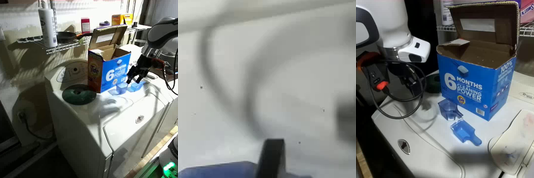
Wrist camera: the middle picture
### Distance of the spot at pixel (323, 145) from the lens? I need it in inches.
13.6 in

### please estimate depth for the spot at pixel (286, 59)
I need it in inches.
12.4 in

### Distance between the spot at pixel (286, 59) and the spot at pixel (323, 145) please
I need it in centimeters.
8.0 cm

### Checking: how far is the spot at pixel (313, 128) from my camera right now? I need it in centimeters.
33.8 cm

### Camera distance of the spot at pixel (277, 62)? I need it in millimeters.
314 mm

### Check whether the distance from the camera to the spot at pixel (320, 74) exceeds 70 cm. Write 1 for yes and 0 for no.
0

